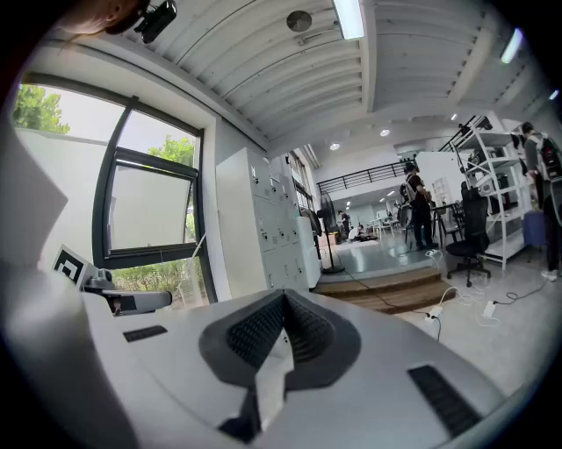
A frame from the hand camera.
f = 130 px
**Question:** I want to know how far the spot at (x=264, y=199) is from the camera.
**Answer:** 115.3 centimeters.

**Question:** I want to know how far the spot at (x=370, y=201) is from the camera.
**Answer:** 509.0 centimeters.

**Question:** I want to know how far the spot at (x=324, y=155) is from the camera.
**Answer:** 600.5 centimeters.

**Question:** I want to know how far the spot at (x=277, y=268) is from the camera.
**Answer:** 112.1 centimeters.

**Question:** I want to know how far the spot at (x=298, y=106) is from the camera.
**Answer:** 160.9 centimeters.

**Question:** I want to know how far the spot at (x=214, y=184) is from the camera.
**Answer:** 119.2 centimeters.

